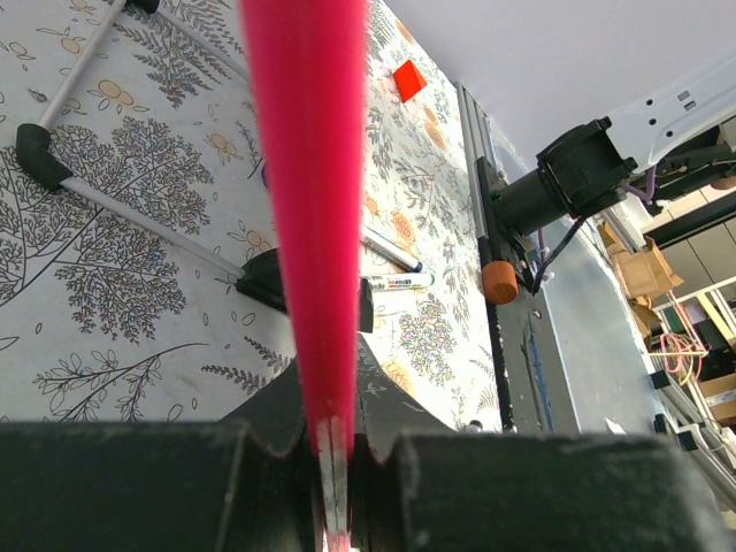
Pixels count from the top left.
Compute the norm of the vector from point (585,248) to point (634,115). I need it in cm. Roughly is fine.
Best guess: 50 centimetres.
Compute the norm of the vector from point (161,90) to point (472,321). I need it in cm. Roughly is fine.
Best guess: 28 centimetres.
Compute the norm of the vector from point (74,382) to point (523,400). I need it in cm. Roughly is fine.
Best guess: 35 centimetres.
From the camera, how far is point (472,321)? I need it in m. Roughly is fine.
Point (472,321) sits about 0.41 metres away.
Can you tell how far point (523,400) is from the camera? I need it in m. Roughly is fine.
Roughly 0.41 metres from the viewpoint.
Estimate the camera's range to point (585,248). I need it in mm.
It's roughly 947 millimetres from the lens.
